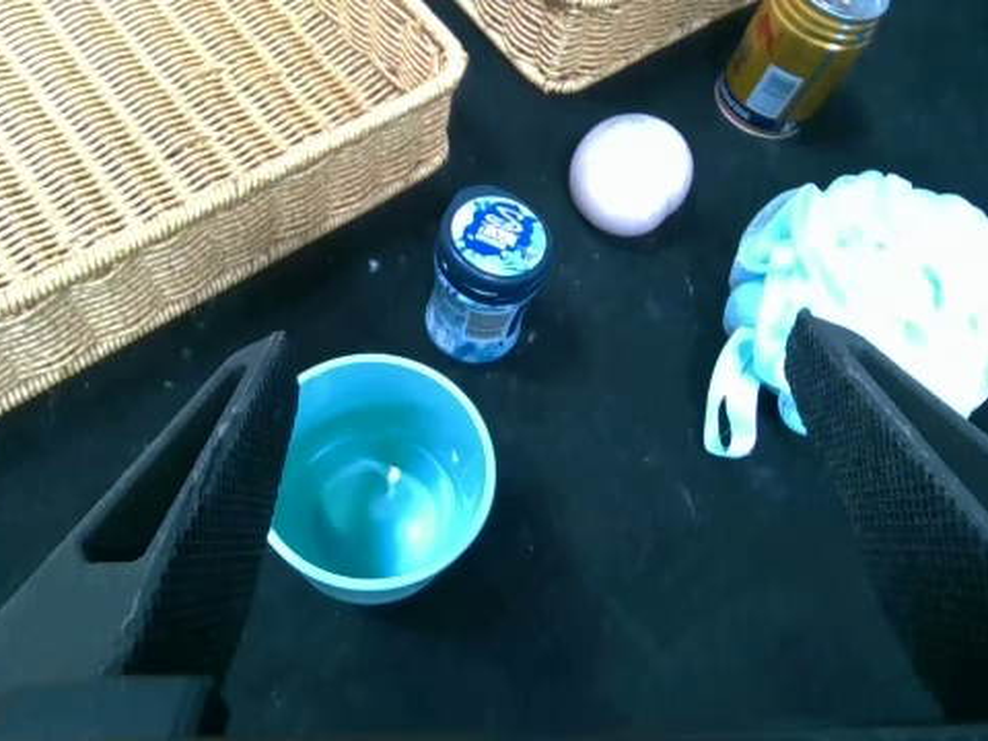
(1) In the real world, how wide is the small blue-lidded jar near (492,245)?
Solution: approx. 4.4 cm
